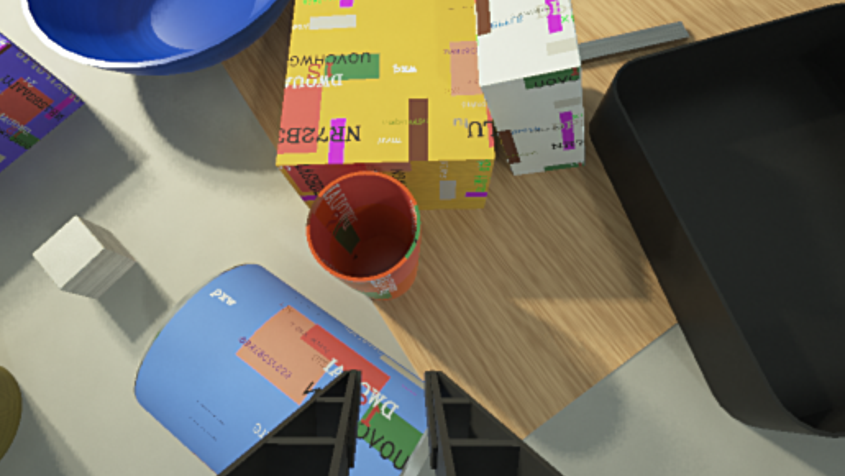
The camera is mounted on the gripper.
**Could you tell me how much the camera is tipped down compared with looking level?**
73°.

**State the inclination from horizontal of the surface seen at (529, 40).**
16°.

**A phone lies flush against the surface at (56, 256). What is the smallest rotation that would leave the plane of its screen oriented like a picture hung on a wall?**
90°.

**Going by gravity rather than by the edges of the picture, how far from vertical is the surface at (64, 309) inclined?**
90°.

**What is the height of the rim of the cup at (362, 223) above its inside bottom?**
7 cm.

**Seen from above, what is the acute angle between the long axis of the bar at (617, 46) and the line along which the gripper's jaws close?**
11°.

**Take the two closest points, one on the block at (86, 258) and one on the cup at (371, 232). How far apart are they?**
12 cm.

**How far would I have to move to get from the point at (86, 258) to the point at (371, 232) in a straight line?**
15 cm.

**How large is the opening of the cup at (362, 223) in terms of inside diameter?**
4 cm.

